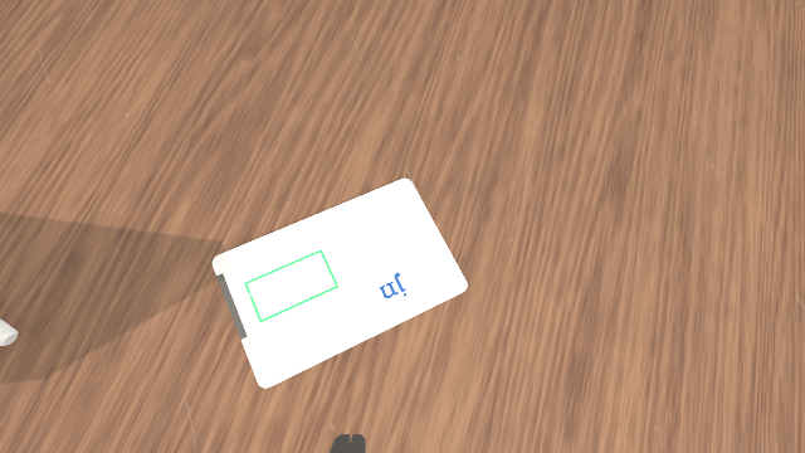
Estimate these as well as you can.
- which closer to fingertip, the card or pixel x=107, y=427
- the card
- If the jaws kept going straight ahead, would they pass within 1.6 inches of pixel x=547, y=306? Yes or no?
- no
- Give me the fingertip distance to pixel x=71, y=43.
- roughly 8.5 inches
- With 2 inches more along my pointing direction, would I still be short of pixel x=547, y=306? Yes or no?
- yes
